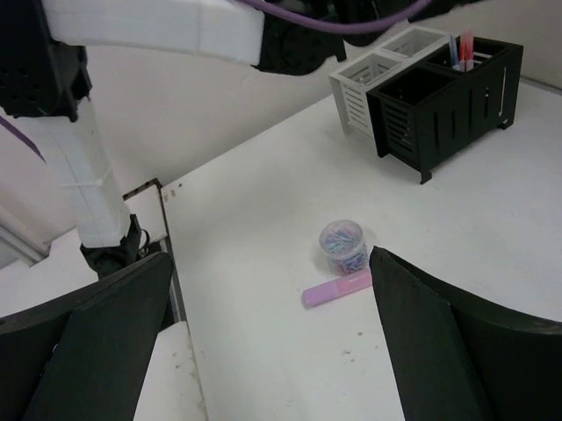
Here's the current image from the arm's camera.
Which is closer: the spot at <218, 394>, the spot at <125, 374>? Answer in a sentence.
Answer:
Of the spot at <218, 394> and the spot at <125, 374>, the camera is closer to the spot at <125, 374>.
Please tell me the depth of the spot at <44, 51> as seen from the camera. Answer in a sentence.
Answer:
From the lens, the spot at <44, 51> is about 0.283 m away.
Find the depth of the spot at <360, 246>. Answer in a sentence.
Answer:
In camera coordinates, the spot at <360, 246> has a depth of 0.437 m.
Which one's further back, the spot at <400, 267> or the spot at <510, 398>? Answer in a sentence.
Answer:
Of the spot at <400, 267> and the spot at <510, 398>, the one farther from the camera is the spot at <400, 267>.
